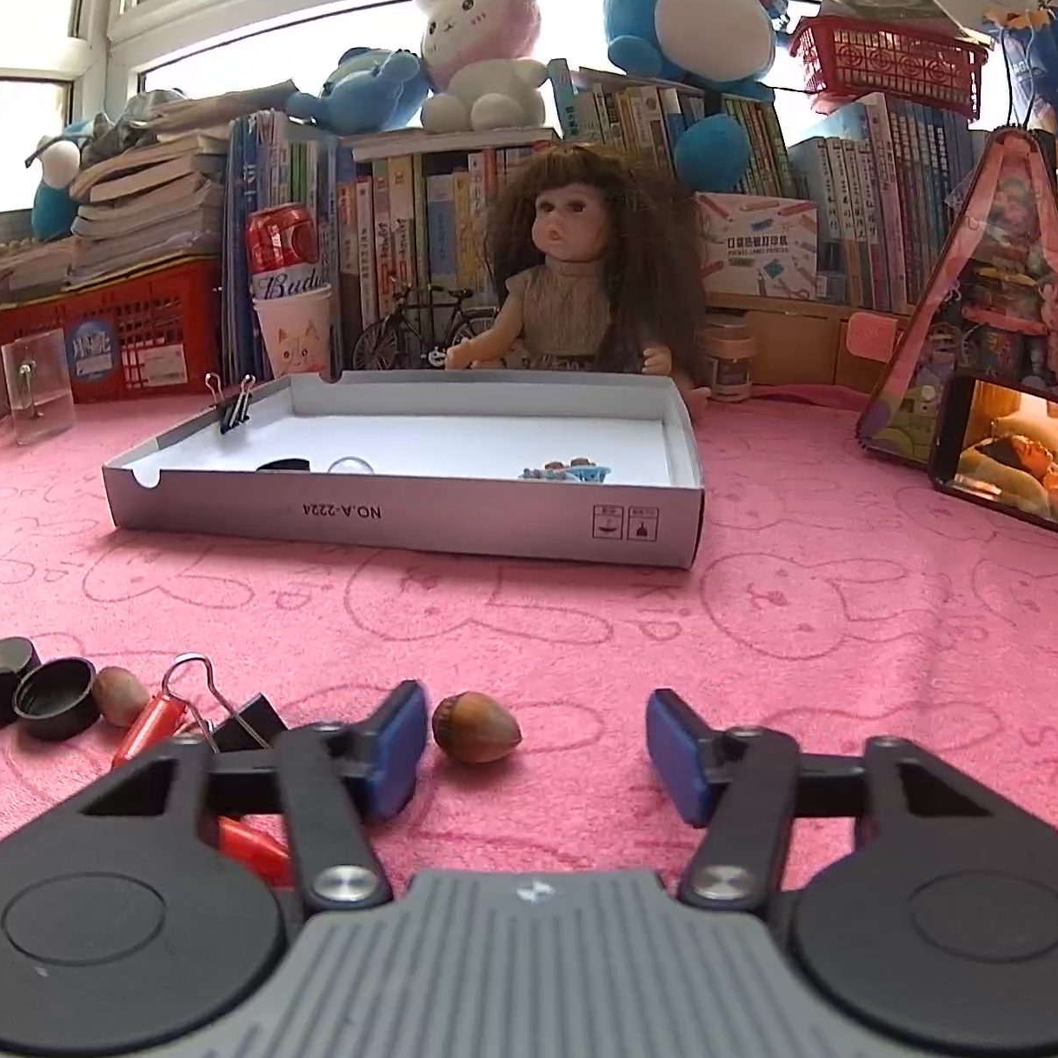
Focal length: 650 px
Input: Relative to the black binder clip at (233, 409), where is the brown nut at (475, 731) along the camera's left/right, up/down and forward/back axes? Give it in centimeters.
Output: 19.4 centimetres to the right, then 14.1 centimetres down, then 24.3 centimetres back.
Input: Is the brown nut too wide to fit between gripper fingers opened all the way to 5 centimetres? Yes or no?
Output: No.
